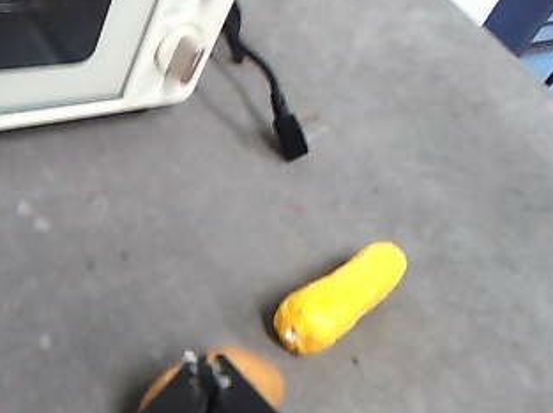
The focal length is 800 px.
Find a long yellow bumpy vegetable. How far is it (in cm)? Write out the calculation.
Position in the image: (325, 307)
Opposite edges: (328, 274), (357, 320)
Apparent span = √((357 − 328)² + (320 − 274)²) = 54 px
True span ≈ 3.5 cm
Depth = focal length × true span ÷ apparent span = 800 × 3.5 ÷ 54 = 51.9 cm
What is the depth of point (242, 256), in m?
0.553
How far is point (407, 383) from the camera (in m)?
0.528
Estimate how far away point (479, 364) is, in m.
0.565
